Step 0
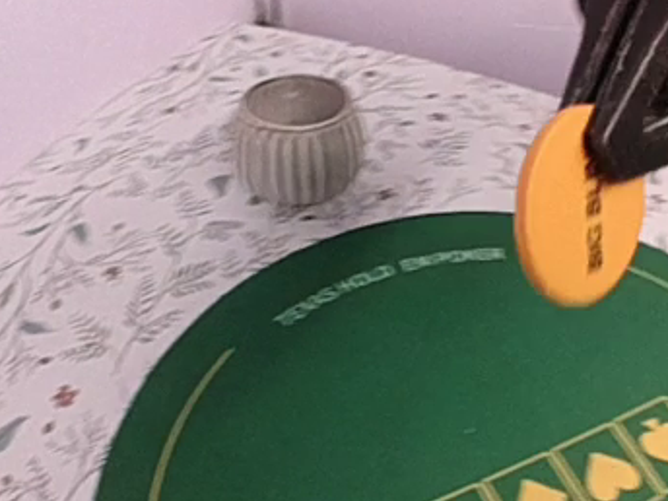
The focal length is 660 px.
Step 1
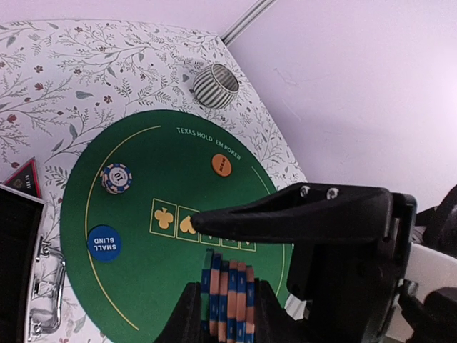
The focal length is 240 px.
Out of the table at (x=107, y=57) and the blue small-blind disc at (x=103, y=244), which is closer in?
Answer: the blue small-blind disc
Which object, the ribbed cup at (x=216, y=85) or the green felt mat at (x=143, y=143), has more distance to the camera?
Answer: the ribbed cup
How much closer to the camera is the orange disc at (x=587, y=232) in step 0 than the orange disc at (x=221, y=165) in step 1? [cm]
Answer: 34.9 centimetres
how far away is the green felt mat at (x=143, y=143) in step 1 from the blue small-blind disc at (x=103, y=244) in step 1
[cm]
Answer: ~18.2 centimetres
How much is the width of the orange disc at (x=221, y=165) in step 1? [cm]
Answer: ~5.0 centimetres
